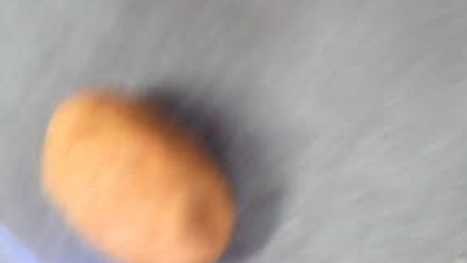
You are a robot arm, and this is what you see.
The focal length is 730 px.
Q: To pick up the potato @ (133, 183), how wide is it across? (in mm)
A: 61 millimetres
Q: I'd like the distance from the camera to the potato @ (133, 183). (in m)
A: 0.285 metres
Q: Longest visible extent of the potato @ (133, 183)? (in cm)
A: 9.3 centimetres
